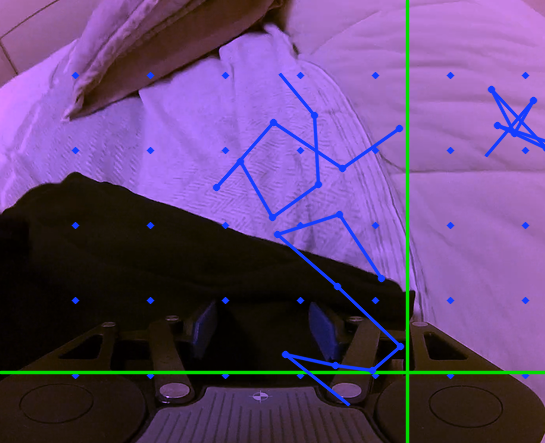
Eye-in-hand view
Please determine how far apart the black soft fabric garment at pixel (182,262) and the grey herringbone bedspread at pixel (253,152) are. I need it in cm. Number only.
16.9

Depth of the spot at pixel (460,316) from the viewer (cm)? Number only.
15.2

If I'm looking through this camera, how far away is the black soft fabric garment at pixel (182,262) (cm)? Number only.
14.3

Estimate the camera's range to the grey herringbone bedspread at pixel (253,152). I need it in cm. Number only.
28.4

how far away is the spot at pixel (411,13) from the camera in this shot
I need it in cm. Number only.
18.3

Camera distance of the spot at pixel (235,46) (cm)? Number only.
38.2

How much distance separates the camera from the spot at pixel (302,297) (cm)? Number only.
12.7

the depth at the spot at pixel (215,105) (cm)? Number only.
35.2

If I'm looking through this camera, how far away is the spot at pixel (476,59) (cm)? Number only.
14.0

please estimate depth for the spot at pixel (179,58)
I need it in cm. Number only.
41.6

